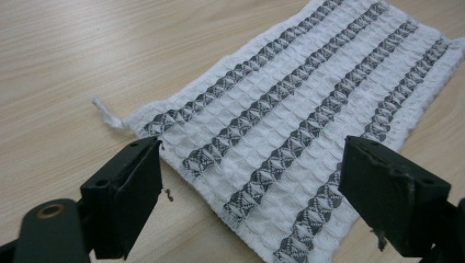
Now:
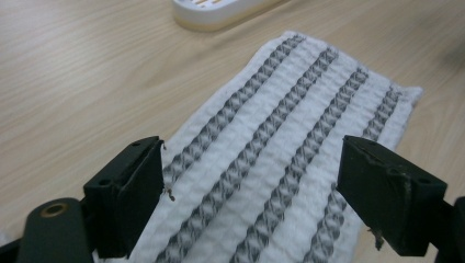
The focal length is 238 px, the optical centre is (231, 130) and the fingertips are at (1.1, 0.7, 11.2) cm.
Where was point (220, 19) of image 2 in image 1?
out of view
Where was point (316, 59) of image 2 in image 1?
[366, 10]
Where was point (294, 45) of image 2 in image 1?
out of view
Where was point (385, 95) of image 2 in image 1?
[434, 43]
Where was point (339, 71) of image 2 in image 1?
[388, 22]
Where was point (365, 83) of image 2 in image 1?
[415, 33]
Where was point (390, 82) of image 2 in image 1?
[441, 34]
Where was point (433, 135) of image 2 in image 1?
out of view
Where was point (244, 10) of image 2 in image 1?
out of view
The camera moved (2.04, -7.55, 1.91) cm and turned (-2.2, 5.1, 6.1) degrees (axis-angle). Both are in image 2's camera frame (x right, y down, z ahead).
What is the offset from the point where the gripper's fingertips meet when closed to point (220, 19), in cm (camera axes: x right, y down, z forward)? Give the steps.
Same point in image 1: out of view, so can't triangulate
Depth by eye ~ 24.1 cm
Right of the camera ~ -1.1 cm
Down from the camera ~ -11.4 cm
From the fingertips = (right, down, depth) - fingertips = (-1.1, -11.4, 24.1) - (1.1, 0.7, 11.2) = (-2.2, -12.1, 12.9) cm
If I closed now, would that point be between the fingertips? no
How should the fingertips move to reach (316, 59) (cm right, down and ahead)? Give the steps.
Same point in image 1: (366, 10)
Lens distortion: small
With the camera's turn undone = (366, 10) rotated by (2.2, -5.1, -6.1) degrees = (328, -9)
Shift in y = -9 - 59 = -68 px
Pixels from centre = -9 - 130 = -139 px
Depth = (focal length * move down - pixels from centre * move ahead) / shift = (238 * (-7.55) - (-139) * 1.91) / (-68) = (-1796.9 - (-265.49)) / (-68) = -1531.41 / (-68) = 22.5 cm
Right of the camera = (x - centre x) * depth / focal length = (316 - 231) * 22.5 / 238 = 8.0 cm
Down from the camera = (y - centre y) * depth / focal length = (59 - 130) * 22.5 / 238 = -6.7 cm
From the fingertips = (right, down, depth) - fingertips = (8.0, -6.7, 22.5) - (1.1, 0.7, 11.2) = (6.9, -7.4, 11.3) cm
If I closed now, would that point be between the fingertips? no
